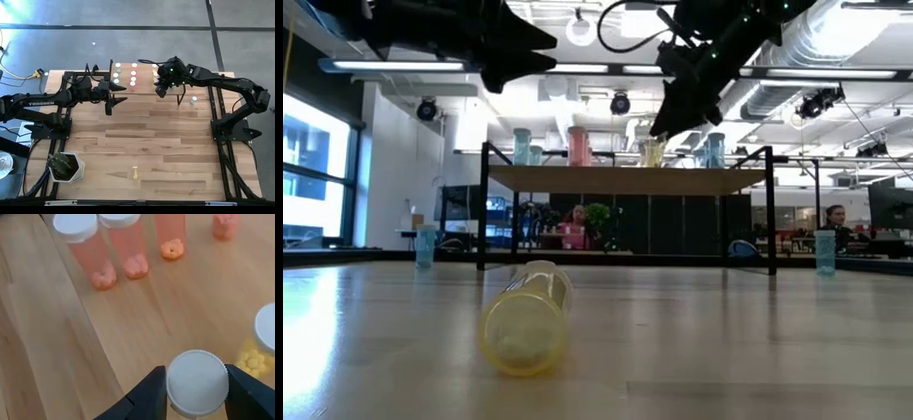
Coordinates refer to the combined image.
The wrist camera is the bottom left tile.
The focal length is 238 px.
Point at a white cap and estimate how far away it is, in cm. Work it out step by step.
Location: (198, 374)
Edge pixels: (197, 349), (197, 417)
Size in pixels = 417 − 349 = 68 px
True size ≈ 2.6 cm
Distance from the camera = focal length × true size / size in pixels = 238 × 2.6 / 68 = 9.1 cm
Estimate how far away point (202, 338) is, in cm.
17.5
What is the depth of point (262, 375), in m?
0.162
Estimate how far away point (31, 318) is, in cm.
35.6
